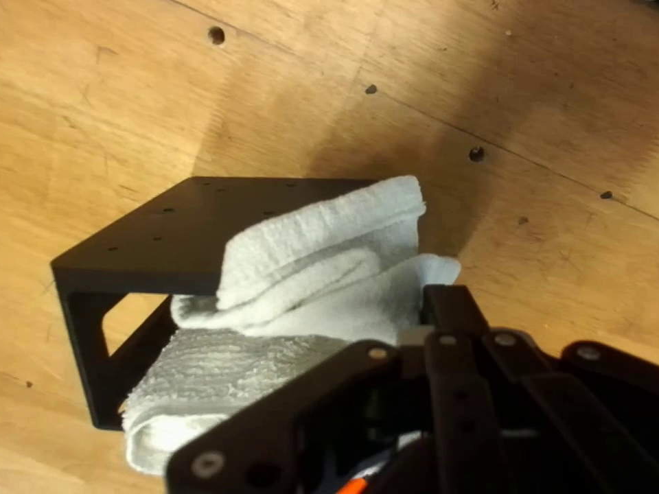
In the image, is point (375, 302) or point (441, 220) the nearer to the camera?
point (375, 302)

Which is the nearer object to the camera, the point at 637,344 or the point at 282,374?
the point at 282,374

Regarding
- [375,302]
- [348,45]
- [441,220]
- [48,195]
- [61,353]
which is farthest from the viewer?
[61,353]

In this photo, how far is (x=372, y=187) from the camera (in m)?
0.19

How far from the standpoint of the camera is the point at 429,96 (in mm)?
277

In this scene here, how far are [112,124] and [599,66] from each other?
27.8 cm

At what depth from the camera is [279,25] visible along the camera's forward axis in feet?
0.90

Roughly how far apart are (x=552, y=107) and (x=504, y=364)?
202 mm

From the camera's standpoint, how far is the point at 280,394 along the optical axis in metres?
0.10

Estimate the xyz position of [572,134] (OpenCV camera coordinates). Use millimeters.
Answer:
(134, -62, 272)

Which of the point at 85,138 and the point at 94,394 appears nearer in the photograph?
the point at 94,394

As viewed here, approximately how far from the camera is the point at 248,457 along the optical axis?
87mm

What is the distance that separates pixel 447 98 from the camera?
27.6 cm

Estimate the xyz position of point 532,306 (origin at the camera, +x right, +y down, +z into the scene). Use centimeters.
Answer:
(12.9, 3.8, 31.4)

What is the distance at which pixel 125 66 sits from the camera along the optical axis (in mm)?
298

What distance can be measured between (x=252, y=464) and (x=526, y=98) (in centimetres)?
24.8

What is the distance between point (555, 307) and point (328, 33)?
0.702ft

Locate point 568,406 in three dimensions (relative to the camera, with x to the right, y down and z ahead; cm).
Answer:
(4.5, 3.0, 9.1)

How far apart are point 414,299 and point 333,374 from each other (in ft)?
0.25

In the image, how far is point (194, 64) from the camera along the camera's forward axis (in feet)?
0.95

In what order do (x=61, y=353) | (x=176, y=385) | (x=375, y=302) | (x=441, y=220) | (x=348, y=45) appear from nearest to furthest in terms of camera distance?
(x=375, y=302) → (x=176, y=385) → (x=348, y=45) → (x=441, y=220) → (x=61, y=353)

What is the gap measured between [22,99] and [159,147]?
87mm

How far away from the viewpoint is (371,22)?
0.878 ft
